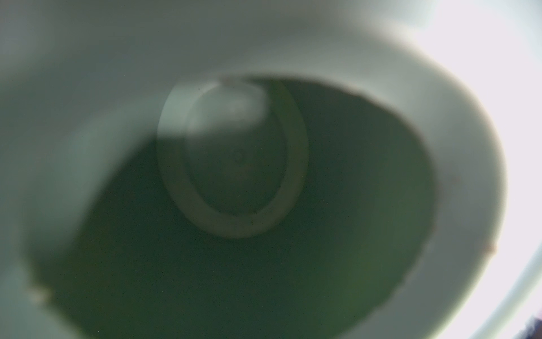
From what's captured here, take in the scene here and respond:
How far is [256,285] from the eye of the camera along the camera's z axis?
8.6cm

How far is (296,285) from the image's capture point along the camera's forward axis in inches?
3.08

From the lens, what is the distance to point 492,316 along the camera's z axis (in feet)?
0.134

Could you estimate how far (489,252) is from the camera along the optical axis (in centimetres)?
3.9

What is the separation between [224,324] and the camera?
0.229 feet

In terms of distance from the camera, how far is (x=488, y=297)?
0.040 meters

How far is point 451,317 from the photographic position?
0.137ft

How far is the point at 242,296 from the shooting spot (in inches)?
3.19

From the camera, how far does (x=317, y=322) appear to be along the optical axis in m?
0.061
